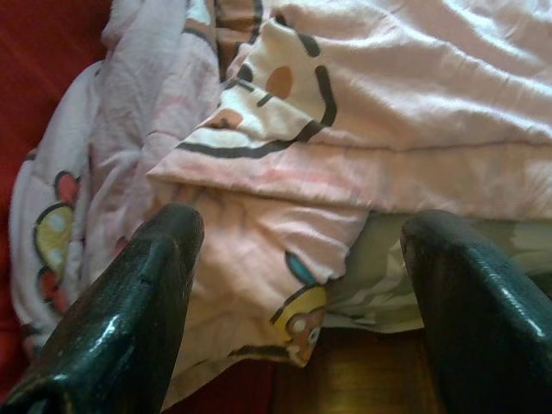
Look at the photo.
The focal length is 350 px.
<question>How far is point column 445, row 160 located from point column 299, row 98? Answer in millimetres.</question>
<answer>124 mm</answer>
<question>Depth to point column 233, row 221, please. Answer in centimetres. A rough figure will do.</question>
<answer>27 cm</answer>
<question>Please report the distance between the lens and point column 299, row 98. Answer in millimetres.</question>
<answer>283 mm</answer>
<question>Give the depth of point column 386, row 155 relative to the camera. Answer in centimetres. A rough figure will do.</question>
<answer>27 cm</answer>
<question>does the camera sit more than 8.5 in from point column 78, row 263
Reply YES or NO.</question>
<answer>YES</answer>
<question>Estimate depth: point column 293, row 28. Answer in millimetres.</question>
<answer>282 mm</answer>
